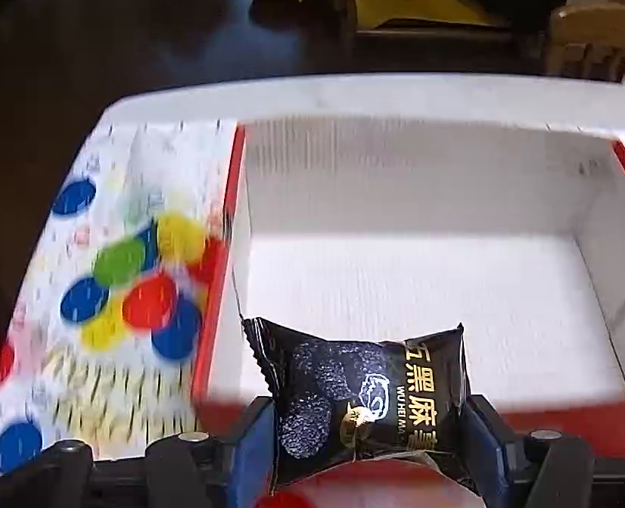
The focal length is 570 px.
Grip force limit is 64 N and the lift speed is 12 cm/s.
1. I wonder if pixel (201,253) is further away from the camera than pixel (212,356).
yes
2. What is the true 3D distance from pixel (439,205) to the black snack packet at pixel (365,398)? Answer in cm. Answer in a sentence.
That's roughly 30.1 cm.
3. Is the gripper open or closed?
The gripper is closed around a packet.
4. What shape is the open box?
The open box is rectangular.
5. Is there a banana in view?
No, there isn't.
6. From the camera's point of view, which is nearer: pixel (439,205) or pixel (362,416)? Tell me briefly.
Pixel (362,416), I think.
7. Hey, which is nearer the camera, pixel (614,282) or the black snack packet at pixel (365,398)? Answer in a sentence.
The black snack packet at pixel (365,398) is closer to the camera.
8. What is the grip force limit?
The grip force limit is 64 N.
